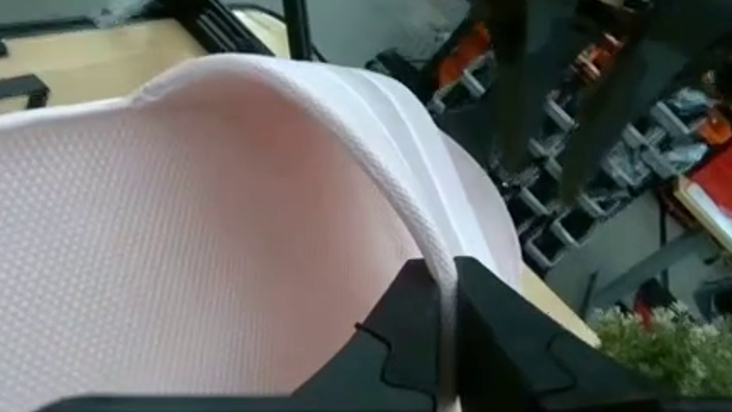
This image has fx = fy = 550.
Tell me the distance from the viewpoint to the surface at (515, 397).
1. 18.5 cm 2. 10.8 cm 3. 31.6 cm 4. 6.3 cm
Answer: 4
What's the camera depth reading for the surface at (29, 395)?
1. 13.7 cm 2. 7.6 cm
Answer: 1
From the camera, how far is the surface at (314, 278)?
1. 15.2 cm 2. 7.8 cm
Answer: 1
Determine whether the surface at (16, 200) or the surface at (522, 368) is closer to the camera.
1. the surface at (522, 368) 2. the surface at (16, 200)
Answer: 1
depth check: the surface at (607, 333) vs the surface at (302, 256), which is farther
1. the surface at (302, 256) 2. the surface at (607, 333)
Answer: 2
